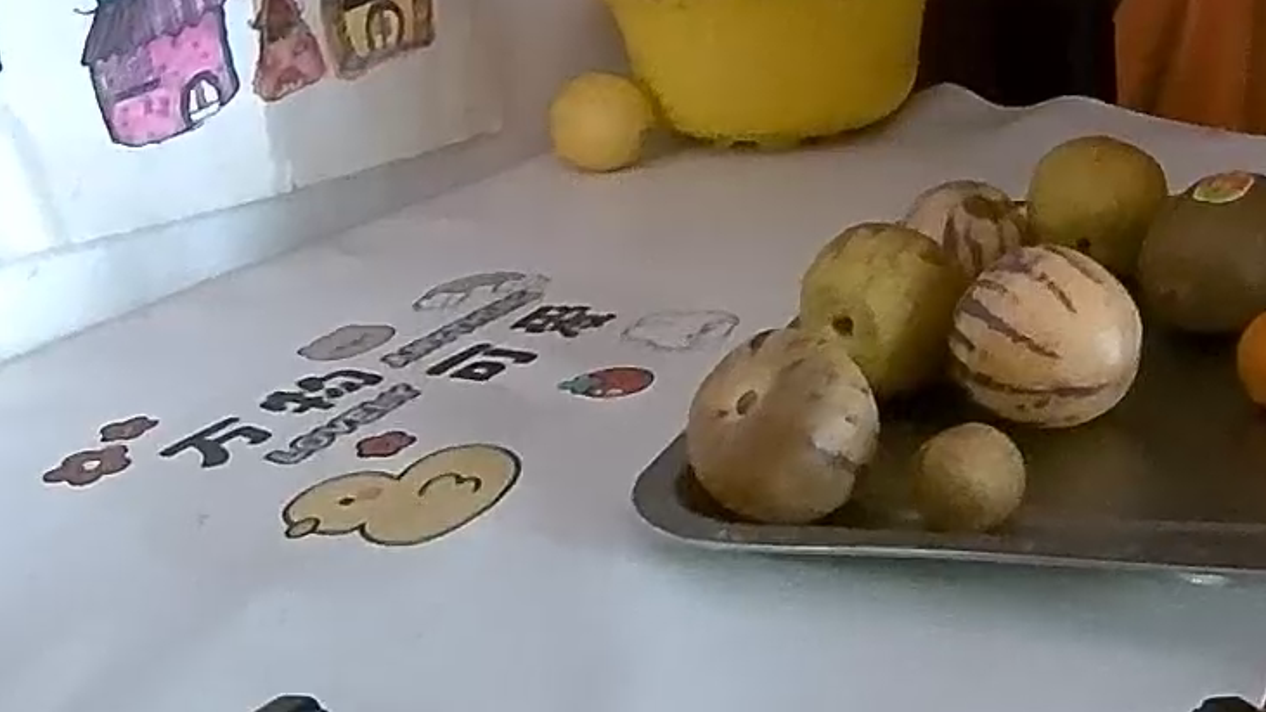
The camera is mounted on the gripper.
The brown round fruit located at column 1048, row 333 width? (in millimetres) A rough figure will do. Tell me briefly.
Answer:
About 51 mm across.
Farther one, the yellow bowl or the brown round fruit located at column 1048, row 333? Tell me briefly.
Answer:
That's the yellow bowl.
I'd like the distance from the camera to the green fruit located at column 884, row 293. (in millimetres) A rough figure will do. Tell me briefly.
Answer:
369 mm or so.
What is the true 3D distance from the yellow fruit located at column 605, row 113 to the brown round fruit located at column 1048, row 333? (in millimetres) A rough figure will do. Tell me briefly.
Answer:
Somewhere around 430 mm.
